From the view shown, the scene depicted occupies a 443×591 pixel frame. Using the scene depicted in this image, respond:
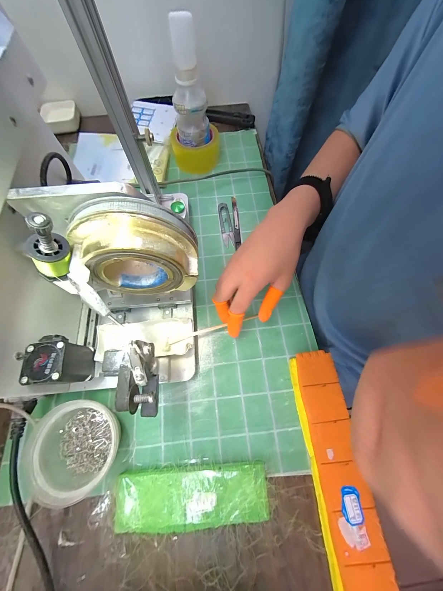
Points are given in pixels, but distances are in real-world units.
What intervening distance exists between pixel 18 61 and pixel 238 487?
51.5cm

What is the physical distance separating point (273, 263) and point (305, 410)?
196 millimetres

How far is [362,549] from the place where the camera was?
21.7 cm

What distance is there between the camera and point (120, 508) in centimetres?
23.9

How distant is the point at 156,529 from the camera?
0.234 metres

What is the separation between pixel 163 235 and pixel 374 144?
0.241 metres

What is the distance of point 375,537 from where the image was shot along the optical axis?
0.222 m

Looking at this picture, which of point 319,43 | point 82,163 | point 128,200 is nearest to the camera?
point 128,200

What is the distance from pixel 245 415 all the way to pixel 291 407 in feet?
0.216

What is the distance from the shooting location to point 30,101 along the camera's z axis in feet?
0.774

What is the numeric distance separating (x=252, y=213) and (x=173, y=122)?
0.305 m

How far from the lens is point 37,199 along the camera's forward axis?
168 mm

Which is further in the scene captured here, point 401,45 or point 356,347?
point 356,347

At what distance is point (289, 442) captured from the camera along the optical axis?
0.902 feet

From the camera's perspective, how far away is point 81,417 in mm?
266

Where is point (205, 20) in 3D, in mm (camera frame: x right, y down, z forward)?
(-31, -522, 406)

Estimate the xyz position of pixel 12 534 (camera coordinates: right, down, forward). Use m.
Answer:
(-0.249, 0.285, 0.243)

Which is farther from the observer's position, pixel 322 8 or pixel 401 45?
pixel 322 8

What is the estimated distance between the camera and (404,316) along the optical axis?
0.706 ft

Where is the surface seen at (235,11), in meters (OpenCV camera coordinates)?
(0.026, -0.540, 0.405)

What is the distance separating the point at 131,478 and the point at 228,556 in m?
0.141

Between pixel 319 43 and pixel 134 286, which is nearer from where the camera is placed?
pixel 134 286

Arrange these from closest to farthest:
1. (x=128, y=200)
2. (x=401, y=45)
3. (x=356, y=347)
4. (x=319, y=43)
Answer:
(x=128, y=200) → (x=401, y=45) → (x=356, y=347) → (x=319, y=43)
